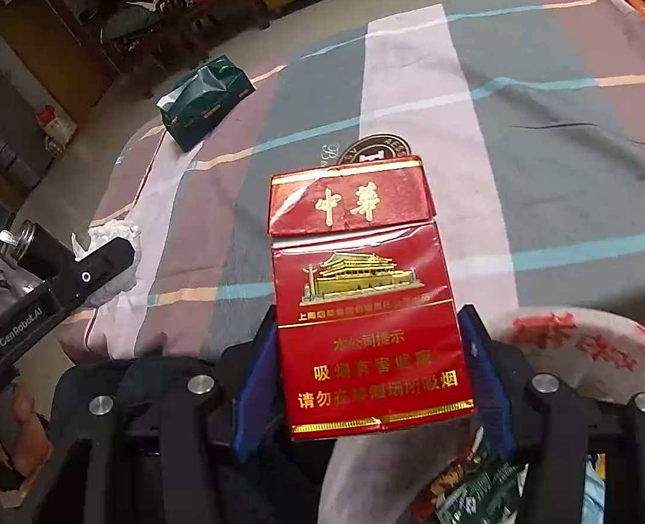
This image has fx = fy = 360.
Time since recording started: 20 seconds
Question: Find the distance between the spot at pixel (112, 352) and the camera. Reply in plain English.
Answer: 0.415 m.

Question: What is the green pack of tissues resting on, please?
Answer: A cloth-covered surface

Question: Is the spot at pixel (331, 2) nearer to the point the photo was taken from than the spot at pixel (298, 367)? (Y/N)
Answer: N

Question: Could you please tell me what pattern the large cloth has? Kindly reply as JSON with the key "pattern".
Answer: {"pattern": "striped"}

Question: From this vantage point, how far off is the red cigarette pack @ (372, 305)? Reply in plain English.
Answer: That's 0.108 m.

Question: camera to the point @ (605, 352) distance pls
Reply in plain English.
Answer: I'd say 0.195 m.

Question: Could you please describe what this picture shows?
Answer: A black gripper with blue inner pads holds a red pack with gold Chinese lettering in front of a cloth-covered surface, with a dark green tissue pack lying further back.

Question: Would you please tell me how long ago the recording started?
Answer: 20 seconds ago

